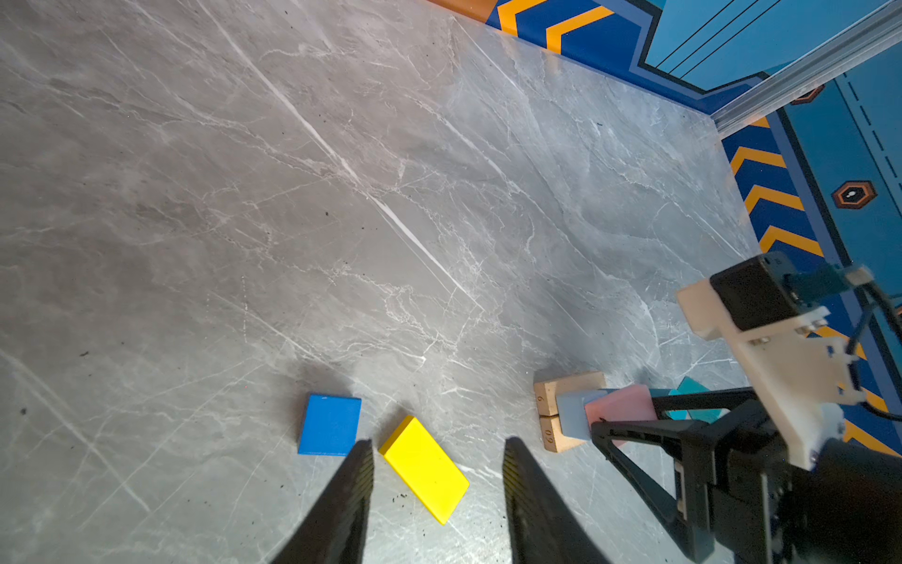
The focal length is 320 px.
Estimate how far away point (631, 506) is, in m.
0.29
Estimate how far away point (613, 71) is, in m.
0.52
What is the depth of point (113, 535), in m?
0.16
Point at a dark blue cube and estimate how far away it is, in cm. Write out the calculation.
Location: (329, 424)
Endpoints: (304, 422), (357, 431)
Size in the image = √((357 − 304)² + (431 − 422)²) = 54 px
Real size ≈ 3.0 cm
Depth = focal length × real size / size in the image = 320 × 3.0 / 54 = 17.8 cm
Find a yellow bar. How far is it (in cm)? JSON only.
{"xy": [424, 469], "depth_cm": 21.0}
